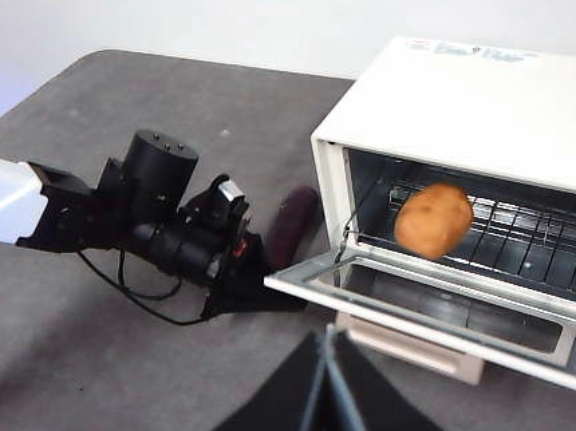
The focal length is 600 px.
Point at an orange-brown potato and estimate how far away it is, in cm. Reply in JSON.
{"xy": [433, 218], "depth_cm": 56.9}
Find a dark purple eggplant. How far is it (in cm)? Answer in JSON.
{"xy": [291, 218], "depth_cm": 74.5}
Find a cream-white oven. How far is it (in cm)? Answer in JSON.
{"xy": [536, 97], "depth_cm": 58.6}
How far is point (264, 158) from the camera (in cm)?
88.9
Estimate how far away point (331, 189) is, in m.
0.626
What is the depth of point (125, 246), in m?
0.562
